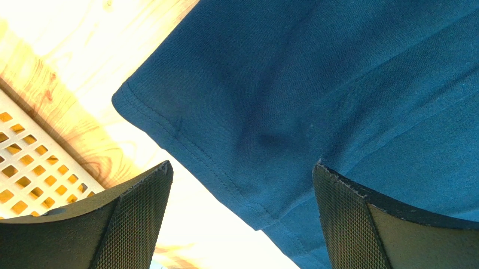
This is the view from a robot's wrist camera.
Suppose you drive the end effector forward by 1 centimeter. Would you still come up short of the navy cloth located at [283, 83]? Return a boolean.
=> True
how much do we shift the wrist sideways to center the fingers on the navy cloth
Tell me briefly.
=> Roughly 2.3 centimeters right for the navy cloth.
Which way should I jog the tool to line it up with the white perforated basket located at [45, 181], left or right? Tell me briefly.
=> I'm going with left.
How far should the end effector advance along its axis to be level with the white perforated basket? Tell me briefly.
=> That'd be 0.5 centimeters.
